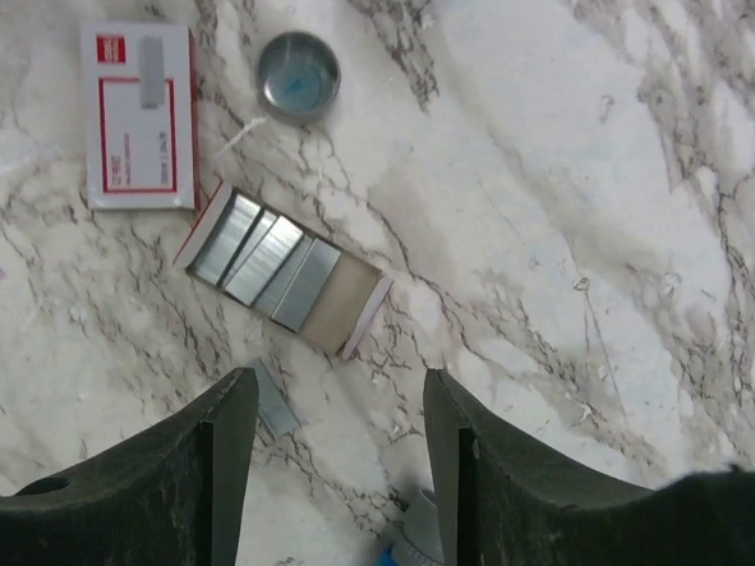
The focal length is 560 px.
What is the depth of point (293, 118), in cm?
21.6
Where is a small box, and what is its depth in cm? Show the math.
Location: (134, 54)
Opposite edges: (85, 117), (194, 115)
Apparent size = sqrt((194 - 85)**2 + (117 - 115)**2) = 109 px
Physical size ~ 3.9 cm
Depth = focal length * physical size / apparent size = 560 * 3.9 / 109 = 20.0 cm
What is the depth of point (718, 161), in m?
0.256
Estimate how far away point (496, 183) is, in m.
0.239
